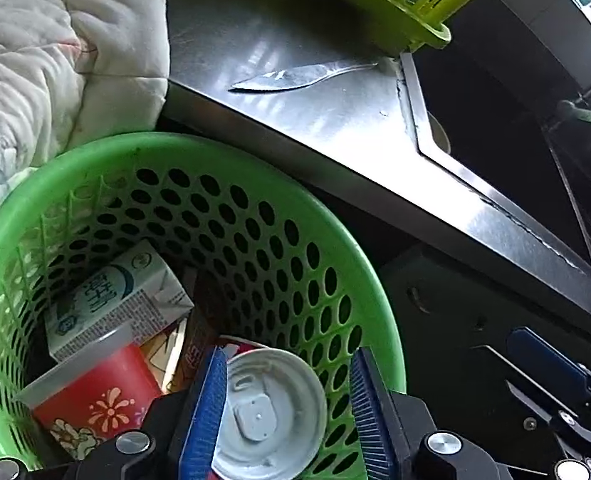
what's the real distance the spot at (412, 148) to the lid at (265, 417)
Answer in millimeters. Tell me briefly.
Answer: About 258 mm, straight-line.
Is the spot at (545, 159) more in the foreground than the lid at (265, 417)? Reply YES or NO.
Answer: NO
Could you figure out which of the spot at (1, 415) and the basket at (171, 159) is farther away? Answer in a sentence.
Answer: The farther one is the basket at (171, 159).
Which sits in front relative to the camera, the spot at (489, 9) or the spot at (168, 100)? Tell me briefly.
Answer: The spot at (168, 100), I think.
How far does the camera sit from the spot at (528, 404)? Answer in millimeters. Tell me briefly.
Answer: Looks like 135 mm.
